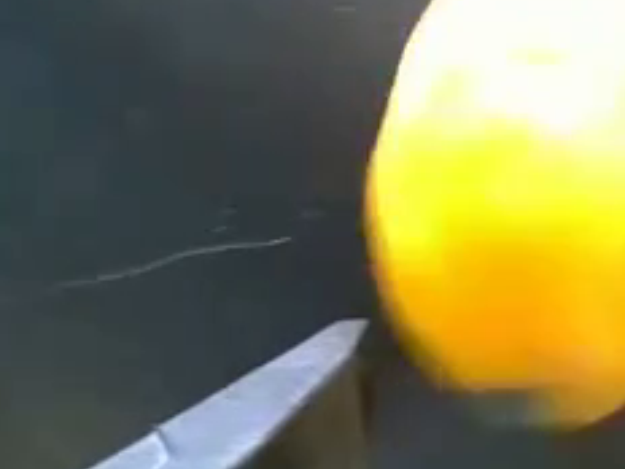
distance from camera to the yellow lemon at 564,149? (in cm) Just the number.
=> 9
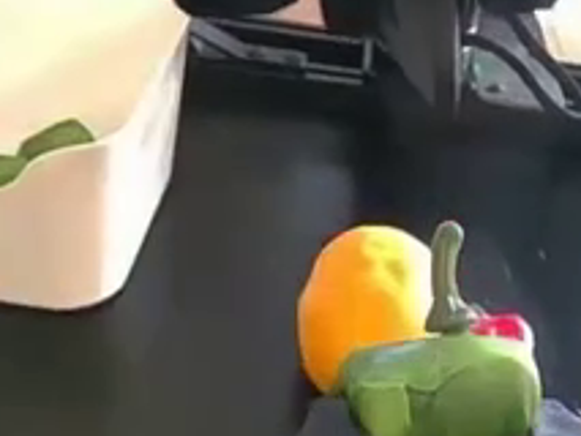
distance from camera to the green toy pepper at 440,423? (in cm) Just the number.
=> 9
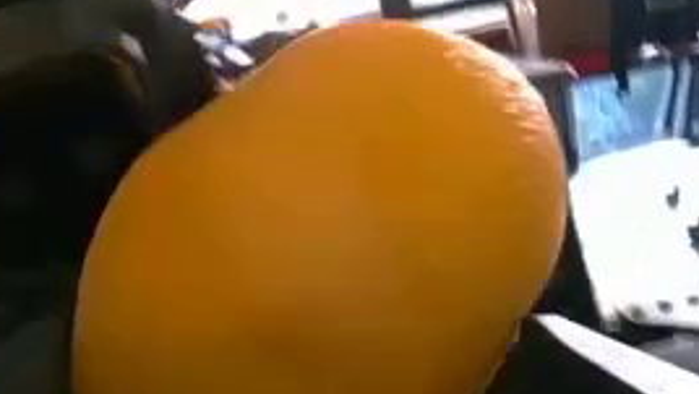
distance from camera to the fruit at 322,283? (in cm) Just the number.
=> 10
